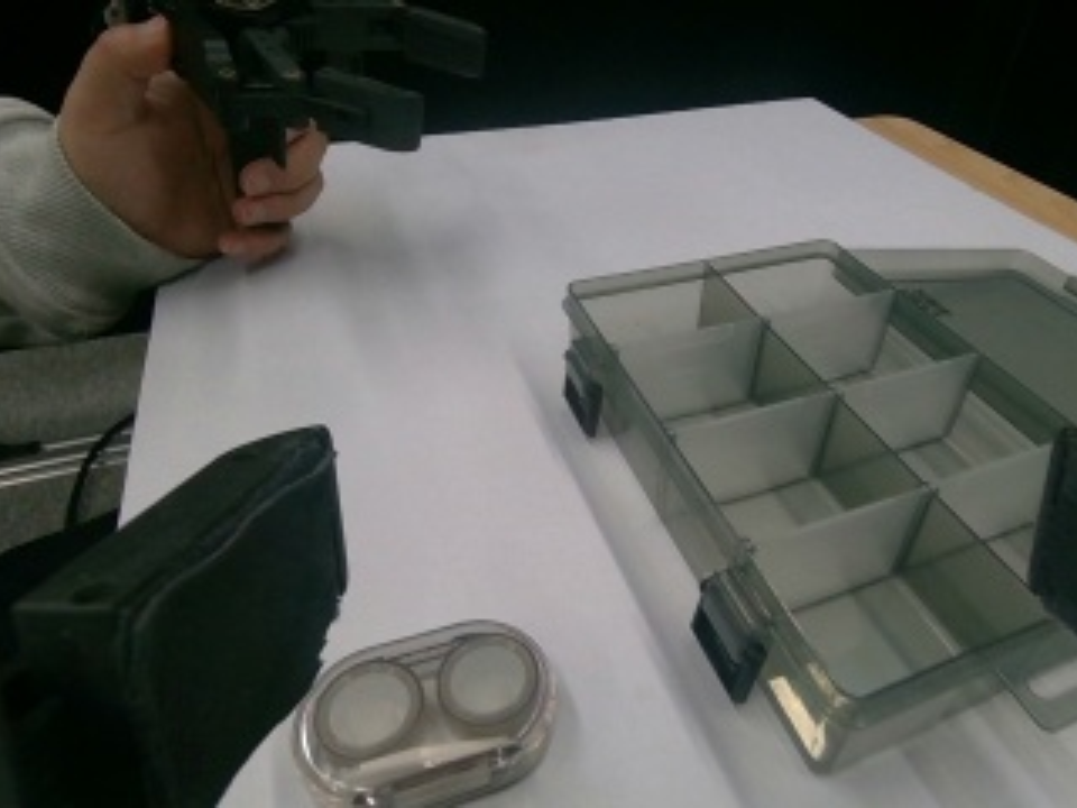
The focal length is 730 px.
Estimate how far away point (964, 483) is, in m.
0.221
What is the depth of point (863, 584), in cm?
23.0
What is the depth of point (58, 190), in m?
0.325
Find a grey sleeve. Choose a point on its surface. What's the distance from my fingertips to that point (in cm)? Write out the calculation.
Where the fingertips would meet: at (682, 446), depth ≈ 11.2 cm
Grey sleeve: at (35, 267), depth ≈ 33.7 cm
Ahead = object depth - fingertip depth = 33.7 - 11.2 = 22.5 cm
Right of the fingertips ≈ -28.2 cm
Down from the fingertips ≈ -7.0 cm
Total distance = √(ahead² + right² + down²) = √(22.5² + (-28.2)² + (-7.0)²) = 36.7 cm
